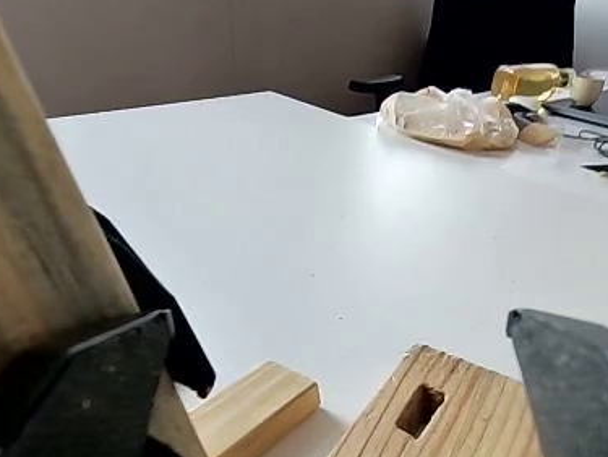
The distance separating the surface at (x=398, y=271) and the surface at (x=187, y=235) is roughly 6 in.
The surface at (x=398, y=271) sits 13 in from the camera.
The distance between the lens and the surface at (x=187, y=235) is 15 in.
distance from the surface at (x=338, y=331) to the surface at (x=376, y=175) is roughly 9 in
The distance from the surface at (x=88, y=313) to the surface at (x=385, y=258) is 11 in.
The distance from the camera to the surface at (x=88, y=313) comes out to 4 in.
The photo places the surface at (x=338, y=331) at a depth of 11 in.
